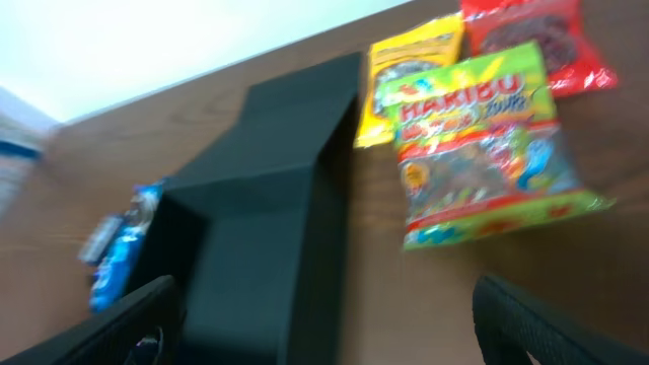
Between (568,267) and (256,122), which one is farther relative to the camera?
(256,122)

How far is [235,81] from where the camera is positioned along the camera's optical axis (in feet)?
1.907

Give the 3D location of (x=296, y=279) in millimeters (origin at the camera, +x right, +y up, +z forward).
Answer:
(-18, -70, 235)

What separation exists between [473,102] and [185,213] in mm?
331

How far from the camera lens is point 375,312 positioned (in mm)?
276

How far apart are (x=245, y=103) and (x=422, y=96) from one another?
30.4 centimetres

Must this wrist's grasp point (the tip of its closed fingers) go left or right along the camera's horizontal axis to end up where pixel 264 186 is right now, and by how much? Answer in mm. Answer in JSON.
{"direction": "left", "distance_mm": 56}

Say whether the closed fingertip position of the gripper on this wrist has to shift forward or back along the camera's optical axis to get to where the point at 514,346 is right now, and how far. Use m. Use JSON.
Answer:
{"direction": "back", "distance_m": 0.022}

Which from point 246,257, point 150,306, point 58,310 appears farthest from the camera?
point 58,310

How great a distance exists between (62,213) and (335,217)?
0.595m

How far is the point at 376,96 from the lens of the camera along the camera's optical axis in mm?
367

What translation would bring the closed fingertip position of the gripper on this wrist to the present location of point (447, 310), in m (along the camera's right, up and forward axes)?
(0.098, -0.066, 0.158)

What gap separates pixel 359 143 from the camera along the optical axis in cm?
36.1

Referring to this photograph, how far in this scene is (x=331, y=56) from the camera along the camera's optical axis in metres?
0.493

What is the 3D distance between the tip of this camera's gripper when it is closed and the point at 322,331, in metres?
0.185

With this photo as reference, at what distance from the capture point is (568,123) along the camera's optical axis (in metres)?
0.286

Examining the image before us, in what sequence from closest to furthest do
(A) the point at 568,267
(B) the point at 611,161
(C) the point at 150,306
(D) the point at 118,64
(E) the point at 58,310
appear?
(C) the point at 150,306 → (A) the point at 568,267 → (B) the point at 611,161 → (E) the point at 58,310 → (D) the point at 118,64

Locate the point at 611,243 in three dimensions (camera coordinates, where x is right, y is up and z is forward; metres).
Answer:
(0.204, -0.044, 0.229)

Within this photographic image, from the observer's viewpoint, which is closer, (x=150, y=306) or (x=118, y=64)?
(x=150, y=306)

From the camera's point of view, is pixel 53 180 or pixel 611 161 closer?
pixel 611 161

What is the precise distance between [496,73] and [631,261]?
17.8 cm

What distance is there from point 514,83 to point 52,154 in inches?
38.80

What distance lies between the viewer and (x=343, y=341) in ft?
0.905

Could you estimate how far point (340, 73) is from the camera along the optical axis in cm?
46.1

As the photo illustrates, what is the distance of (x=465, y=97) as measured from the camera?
0.302 meters

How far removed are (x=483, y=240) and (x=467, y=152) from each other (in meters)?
0.076

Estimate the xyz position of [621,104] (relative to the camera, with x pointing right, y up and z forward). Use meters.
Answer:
(0.252, 0.064, 0.274)
